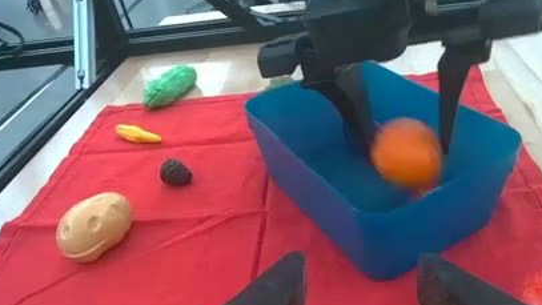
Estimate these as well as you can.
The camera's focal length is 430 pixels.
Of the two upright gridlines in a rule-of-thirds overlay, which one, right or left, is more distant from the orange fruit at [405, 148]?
Left.
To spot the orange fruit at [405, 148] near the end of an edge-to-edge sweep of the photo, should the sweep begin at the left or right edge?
Left.
